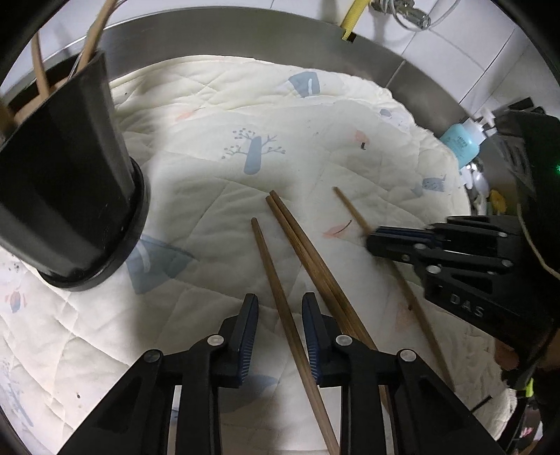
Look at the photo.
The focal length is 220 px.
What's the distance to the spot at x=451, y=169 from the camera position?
228 mm
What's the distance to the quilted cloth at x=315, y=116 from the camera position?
218 mm
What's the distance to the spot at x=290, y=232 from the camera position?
152 mm
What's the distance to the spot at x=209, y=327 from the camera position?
115 mm
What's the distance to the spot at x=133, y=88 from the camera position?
133 mm
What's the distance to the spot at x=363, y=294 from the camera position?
148 mm
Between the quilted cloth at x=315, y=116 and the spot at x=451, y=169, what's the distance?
213 mm
